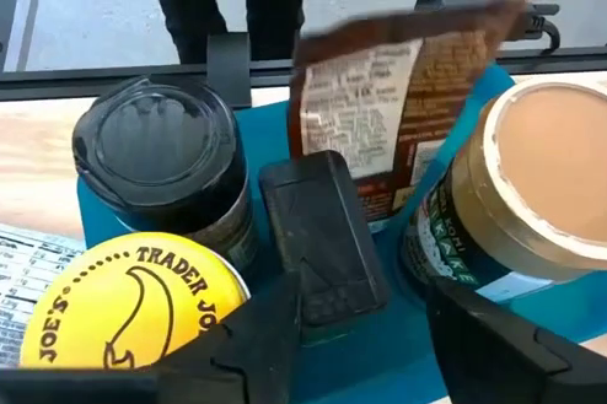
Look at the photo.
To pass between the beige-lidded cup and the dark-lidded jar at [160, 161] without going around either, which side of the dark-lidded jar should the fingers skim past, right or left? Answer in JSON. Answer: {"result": "right"}
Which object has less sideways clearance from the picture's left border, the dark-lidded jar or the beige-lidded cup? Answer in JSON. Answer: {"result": "the dark-lidded jar"}
